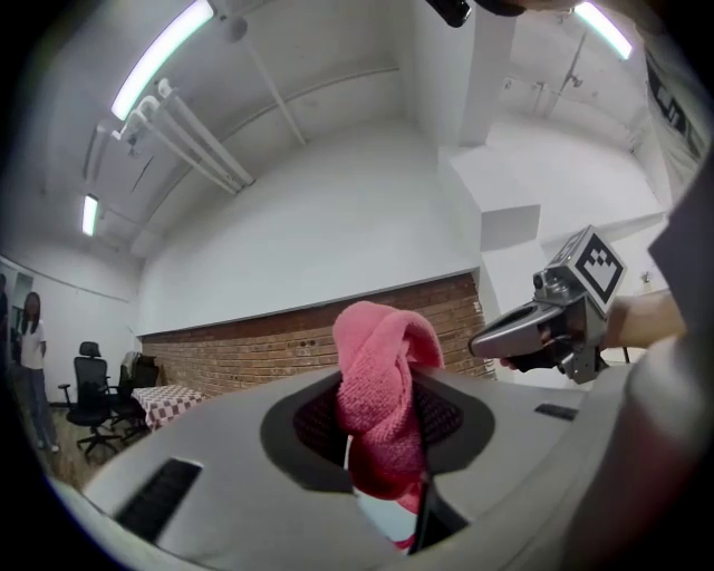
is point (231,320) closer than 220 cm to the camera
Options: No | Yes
Yes

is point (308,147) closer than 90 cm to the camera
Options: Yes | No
No

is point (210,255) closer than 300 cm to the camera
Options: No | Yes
Yes

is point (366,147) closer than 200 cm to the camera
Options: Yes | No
Yes

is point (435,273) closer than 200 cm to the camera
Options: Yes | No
Yes

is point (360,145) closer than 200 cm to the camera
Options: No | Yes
Yes

